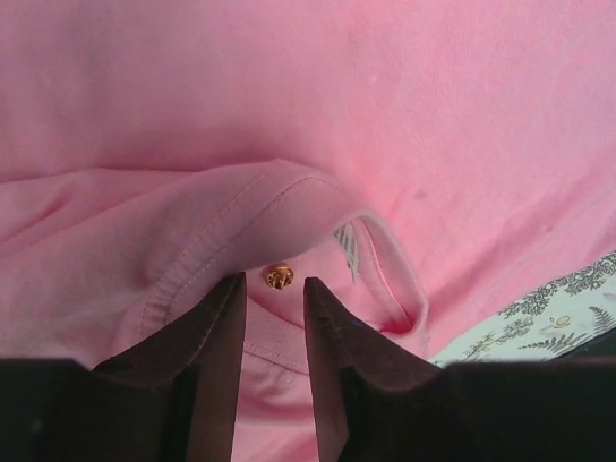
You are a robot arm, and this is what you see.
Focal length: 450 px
**Estimate the distance from the camera to the spot at pixel 144,242. Use cm.**
10.9

**Estimate the distance from the camera to the spot at pixel 261,197. Use cm.**
11.3

**Estimate the distance from the camera to the spot at pixel 127,138. Use cm.**
12.4

**Estimate the distance from the camera to the spot at pixel 404,287. Use cm.**
16.9

